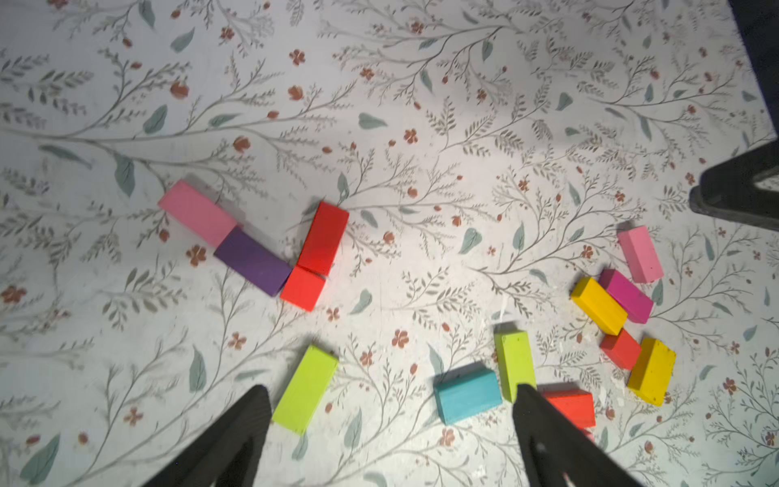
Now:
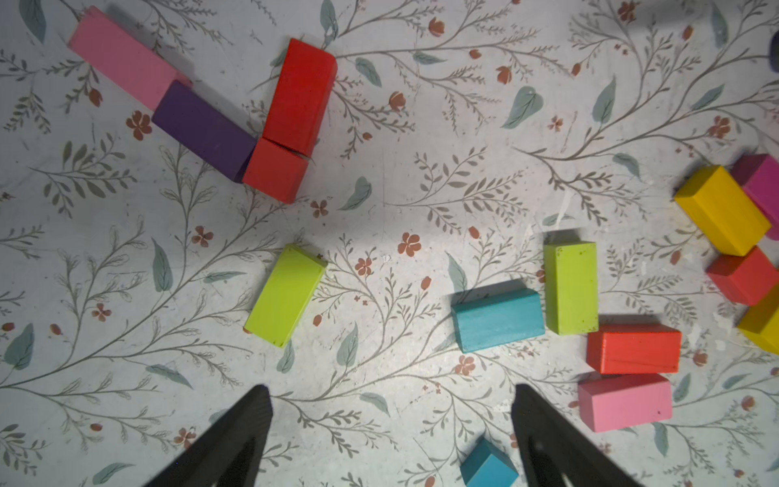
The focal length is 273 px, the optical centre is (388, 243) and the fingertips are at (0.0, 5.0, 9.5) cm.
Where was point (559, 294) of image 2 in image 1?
[508, 371]
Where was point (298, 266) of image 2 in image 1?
[317, 362]
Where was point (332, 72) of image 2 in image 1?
[345, 220]
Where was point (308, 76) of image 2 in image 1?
[331, 224]
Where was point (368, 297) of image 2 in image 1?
[370, 384]
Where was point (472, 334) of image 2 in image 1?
[451, 408]
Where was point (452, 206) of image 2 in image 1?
[429, 308]
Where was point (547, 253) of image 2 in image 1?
[497, 339]
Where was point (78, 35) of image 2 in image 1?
[166, 197]
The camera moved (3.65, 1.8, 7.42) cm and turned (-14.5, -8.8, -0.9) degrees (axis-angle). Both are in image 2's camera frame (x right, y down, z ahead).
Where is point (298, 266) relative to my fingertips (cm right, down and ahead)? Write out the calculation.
Same point in image 1: (317, 362)
Lens distortion: small
Without the rotation = (317, 362) rotated by (14.5, 8.8, 0.9) degrees = (363, 284)
Disparity in x = 363 - 298 = 65 px
Pixels from centre = 363 - 388 = -25 px
Depth = (focal length * move right - pixels from centre * move ahead) / disparity = (273 * 3.65 - (-25) * 7.42) / 65 = (996.45 - (-185.5)) / 65 = 1181.95 / 65 = 18.2 cm
Right of the camera = (x - centre x) * depth / focal length = (298 - 388) * 18.2 / 273 = -6.0 cm
Down from the camera = (y - centre y) * depth / focal length = (266 - 243) * 18.2 / 273 = 1.5 cm
From the fingertips = (right, down, depth) - fingertips = (-6.0, 1.5, 18.2) - (0.0, 5.0, 9.5) = (-6.0, -3.5, 8.7) cm
Would the fingertips close on that exact spot? no
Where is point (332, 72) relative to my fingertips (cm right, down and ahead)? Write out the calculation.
Same point in image 1: (345, 220)
Lens distortion: small, but non-square pixels can throw off triangulation
Depth by eye ~ 17.4 cm
Right of the camera ~ -3.6 cm
Down from the camera ~ -10.2 cm
From the fingertips = (right, down, depth) - fingertips = (-3.6, -10.2, 17.4) - (0.0, 5.0, 9.5) = (-3.6, -15.2, 7.9) cm
Would the fingertips close on that exact spot? no
